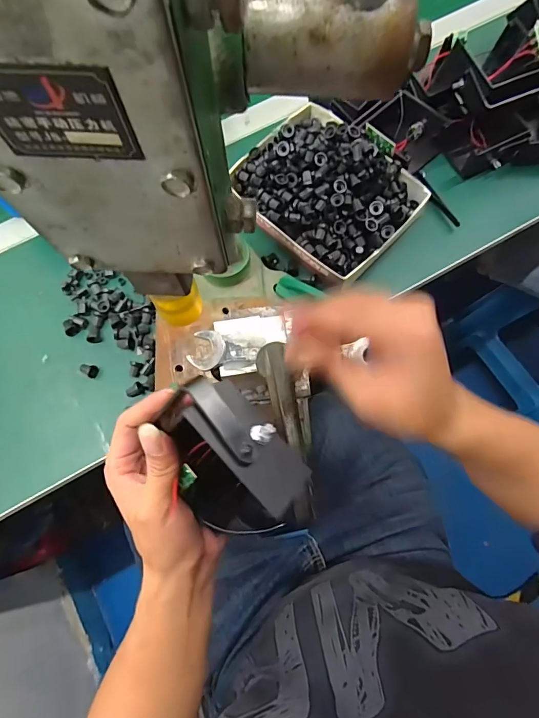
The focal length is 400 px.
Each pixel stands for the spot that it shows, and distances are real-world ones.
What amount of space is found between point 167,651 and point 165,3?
1.197ft

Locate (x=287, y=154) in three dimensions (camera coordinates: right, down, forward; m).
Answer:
(0.021, -0.241, 0.475)

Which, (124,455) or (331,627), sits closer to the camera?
(124,455)

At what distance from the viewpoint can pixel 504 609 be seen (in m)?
0.26

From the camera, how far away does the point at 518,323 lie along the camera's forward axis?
4.320 ft

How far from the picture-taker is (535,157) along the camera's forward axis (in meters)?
0.52

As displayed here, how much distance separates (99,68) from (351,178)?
413 millimetres

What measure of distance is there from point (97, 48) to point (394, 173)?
0.46 m

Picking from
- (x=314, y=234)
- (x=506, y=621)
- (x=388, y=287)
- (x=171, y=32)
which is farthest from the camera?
(x=388, y=287)

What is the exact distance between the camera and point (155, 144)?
0.12 metres

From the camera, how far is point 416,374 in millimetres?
233

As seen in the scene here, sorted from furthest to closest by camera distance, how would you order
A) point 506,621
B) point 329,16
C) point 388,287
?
1. point 388,287
2. point 506,621
3. point 329,16

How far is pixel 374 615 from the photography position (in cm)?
32.2

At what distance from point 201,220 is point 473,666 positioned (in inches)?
10.77

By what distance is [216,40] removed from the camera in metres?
0.13

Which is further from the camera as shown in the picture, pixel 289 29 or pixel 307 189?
pixel 307 189

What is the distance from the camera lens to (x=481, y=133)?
0.54 metres

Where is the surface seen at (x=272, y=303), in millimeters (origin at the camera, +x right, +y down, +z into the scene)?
(4, -62, 454)

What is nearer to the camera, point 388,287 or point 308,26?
point 308,26

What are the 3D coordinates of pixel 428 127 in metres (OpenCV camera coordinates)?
(0.207, -0.302, 0.527)

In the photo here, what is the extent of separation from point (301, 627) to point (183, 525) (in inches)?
7.02

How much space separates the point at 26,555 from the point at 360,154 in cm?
98.7

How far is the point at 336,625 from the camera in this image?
1.081 feet
